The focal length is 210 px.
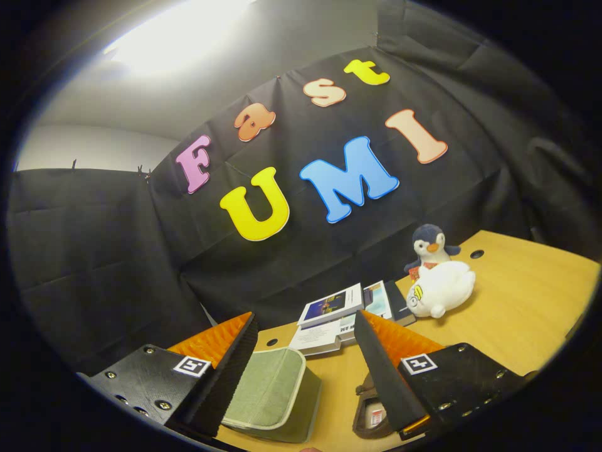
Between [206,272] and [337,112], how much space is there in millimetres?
1143

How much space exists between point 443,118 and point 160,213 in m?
1.59

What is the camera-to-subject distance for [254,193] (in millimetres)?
942

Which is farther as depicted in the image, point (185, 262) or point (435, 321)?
point (185, 262)

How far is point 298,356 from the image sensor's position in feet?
1.19

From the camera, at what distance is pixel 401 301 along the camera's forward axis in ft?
1.70

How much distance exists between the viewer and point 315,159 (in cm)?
85.4

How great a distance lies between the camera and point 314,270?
89.5 cm

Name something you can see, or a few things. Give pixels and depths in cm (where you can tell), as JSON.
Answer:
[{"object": "dark shoe", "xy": [372, 411]}, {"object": "black cloth wall", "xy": [101, 251]}, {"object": "white plush toy", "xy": [443, 289], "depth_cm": 38.6}, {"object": "table", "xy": [527, 307]}, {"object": "penguin plush", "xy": [430, 245], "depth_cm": 50.1}]

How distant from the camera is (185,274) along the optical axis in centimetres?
103.1

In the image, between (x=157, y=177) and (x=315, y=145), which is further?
(x=157, y=177)

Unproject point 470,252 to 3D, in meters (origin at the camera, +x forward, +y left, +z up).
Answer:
(0.563, -0.623, -0.102)

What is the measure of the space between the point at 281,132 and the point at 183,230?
800mm

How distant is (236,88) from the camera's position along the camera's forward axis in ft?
6.56

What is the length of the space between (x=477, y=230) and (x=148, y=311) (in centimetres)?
151.9

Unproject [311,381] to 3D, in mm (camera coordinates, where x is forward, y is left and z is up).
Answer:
(348, -22, -415)

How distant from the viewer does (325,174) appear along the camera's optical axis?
0.85 meters

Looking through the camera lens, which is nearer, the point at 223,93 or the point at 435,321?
the point at 435,321
